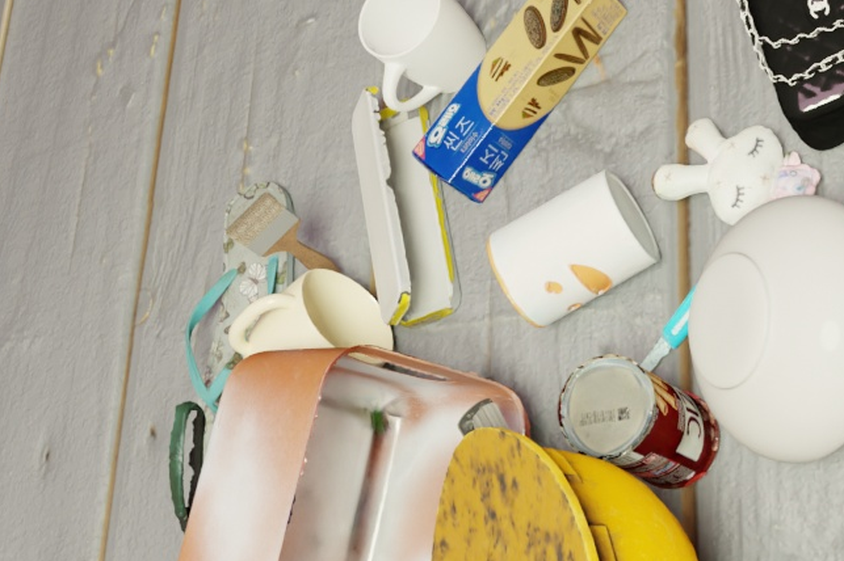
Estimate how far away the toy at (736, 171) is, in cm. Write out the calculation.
Endpoints: (653, 176), (821, 176)
Actual span: about 12.3 cm
Span in the image = 821 - 653 = 168 px
Focal length: about 1200 px
Depth = focal length * actual span / span in the image = 1200 * 12.3 / 168 = 87.9 cm
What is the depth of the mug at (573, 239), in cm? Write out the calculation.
Endpoints: (502, 292), (643, 212)
Actual span: about 12.2 cm
Span in the image = sqrt((643 - 502)^2 + (292 - 212)^2) = 162 px
Depth = focal length * actual span / span in the image = 1200 * 12.2 / 162 = 90.4 cm
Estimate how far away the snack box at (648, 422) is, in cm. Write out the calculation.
Endpoints: (563, 384), (714, 460)
Actual span: about 11.5 cm
Span in the image = sqrt((714 - 563)^2 + (460 - 384)^2) = 169 px
Depth = focal length * actual span / span in the image = 1200 * 11.5 / 169 = 81.7 cm
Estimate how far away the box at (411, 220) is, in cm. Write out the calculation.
Endpoints: (374, 87), (410, 325)
Actual span: about 20.3 cm
Span in the image = sqrt((410 - 374)^2 + (325 - 87)^2) = 241 px
Depth = focal length * actual span / span in the image = 1200 * 20.3 / 241 = 101.1 cm
